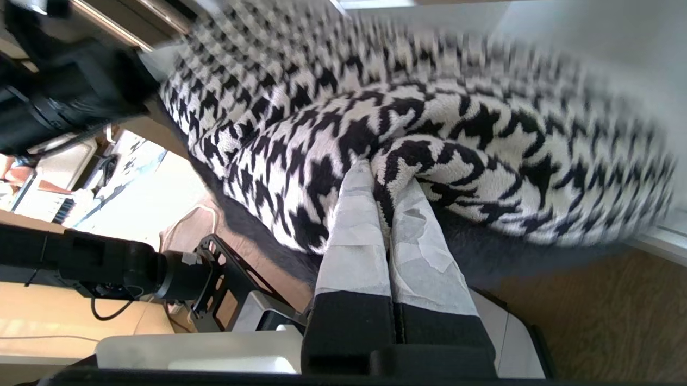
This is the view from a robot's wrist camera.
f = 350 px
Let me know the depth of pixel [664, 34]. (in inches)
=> 22 in
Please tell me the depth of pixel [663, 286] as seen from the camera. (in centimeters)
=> 60 cm
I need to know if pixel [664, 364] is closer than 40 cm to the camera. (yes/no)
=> no
